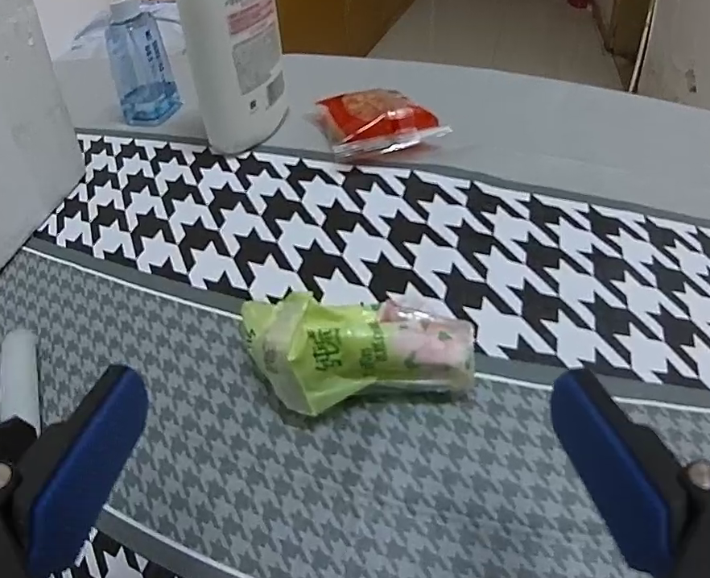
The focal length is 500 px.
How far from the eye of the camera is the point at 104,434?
8.9 cm

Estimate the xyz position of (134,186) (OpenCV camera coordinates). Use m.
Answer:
(-0.147, -0.065, 0.299)

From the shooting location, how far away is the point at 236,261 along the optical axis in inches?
9.76

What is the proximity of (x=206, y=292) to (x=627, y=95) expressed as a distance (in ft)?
1.193

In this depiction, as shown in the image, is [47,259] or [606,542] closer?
[606,542]

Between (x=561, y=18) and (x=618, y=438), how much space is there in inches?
129.02

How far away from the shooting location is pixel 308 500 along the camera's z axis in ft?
0.544

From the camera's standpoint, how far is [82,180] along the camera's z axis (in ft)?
1.017

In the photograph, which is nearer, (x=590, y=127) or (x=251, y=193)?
(x=251, y=193)

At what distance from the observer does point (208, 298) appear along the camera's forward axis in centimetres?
23.1

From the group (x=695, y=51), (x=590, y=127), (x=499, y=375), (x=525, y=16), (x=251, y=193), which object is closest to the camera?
(x=499, y=375)

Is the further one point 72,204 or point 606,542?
point 72,204

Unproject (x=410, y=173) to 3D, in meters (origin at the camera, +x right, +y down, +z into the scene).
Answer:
(0.033, -0.068, 0.286)

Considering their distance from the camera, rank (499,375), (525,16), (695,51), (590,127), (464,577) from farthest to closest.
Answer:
(525,16) > (695,51) > (590,127) > (499,375) > (464,577)

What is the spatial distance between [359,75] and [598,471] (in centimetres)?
37.0

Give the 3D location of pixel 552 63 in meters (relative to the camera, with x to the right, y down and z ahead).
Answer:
(0.980, -1.076, 2.094)

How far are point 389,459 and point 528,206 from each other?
0.163m

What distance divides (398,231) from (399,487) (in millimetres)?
134

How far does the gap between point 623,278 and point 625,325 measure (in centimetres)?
3.0

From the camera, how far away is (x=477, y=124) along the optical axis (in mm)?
322

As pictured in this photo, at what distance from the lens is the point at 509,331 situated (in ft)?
0.686

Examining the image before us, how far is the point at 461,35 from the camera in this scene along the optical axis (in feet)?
7.669

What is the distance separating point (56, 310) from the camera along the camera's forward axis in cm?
22.9
